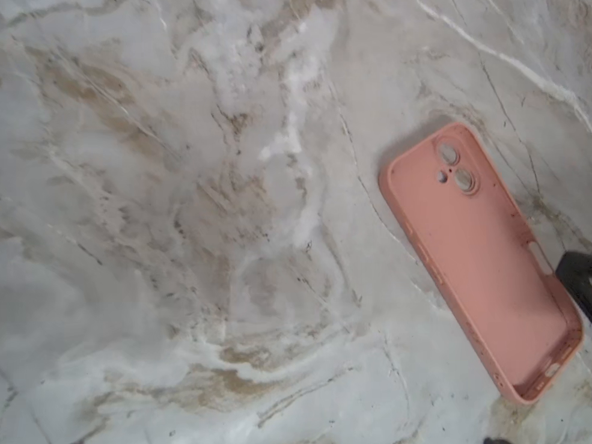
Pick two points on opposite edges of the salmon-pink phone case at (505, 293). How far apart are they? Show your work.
Actual span ≈ 15.4 cm
Endpoints: (417, 145), (555, 376)
Span in the image = √((555 - 417)² + (376 - 145)²) = 269 px
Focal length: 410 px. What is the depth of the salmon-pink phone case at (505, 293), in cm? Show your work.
Depth = focal length × actual span / span in the image = 410 × 15.4 / 269 = 23.5 cm
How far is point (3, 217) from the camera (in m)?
0.167
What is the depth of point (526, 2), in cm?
31.8
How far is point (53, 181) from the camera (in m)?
0.176
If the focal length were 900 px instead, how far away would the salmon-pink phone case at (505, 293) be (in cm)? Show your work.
Depth = focal length × actual span / span in the image = 900 × 15.4 / 269 = 51.5 cm
